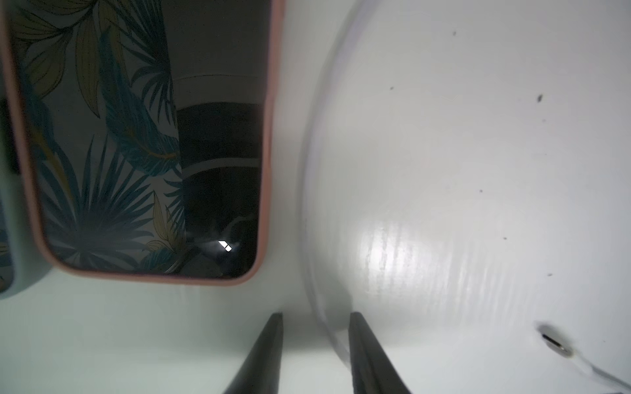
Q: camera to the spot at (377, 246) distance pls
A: Approximately 3.6 inches.
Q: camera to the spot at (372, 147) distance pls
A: Approximately 3.2 inches.
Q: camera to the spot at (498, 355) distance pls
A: Approximately 4.2 inches.
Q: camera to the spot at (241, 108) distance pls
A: Approximately 2.9 inches.
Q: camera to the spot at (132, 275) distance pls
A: Approximately 3.3 inches.
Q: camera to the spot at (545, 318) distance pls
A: Approximately 4.1 inches.
